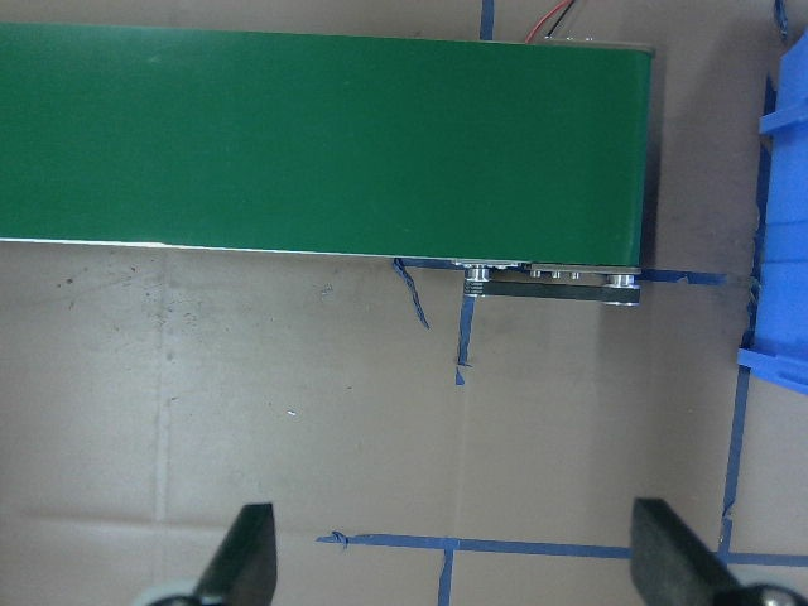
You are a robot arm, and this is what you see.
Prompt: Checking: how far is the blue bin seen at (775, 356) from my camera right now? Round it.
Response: Around 45 centimeters

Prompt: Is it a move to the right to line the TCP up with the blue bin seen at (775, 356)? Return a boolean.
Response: True

